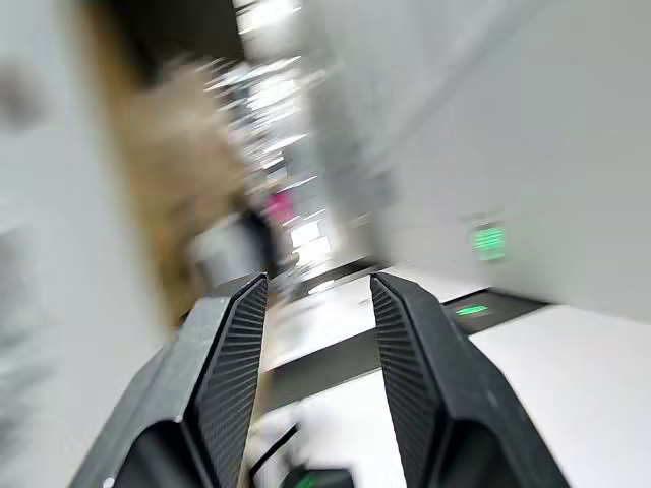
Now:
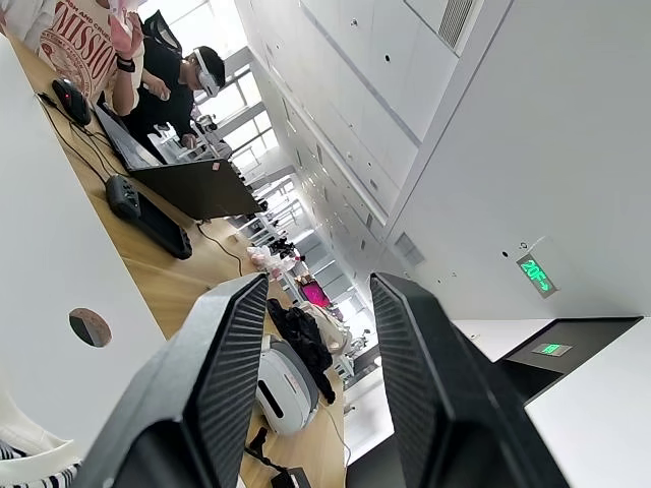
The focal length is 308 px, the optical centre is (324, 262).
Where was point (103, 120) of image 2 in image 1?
out of view
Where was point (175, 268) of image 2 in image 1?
[136, 98]
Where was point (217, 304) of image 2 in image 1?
on the gripper
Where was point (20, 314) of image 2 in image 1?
out of view
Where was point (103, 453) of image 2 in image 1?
on the gripper
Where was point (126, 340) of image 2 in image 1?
[58, 141]
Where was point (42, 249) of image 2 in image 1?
out of view
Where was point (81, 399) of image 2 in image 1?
out of view
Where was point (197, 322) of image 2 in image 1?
on the gripper
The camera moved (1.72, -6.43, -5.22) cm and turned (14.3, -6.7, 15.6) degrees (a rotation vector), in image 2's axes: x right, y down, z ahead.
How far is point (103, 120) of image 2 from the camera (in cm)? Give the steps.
In image 1: out of view, so can't triangulate
Depth ~ 79.1 cm
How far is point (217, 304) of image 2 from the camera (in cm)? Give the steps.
In image 1: it moves with the camera, so can't triangulate
Depth ~ 7.6 cm
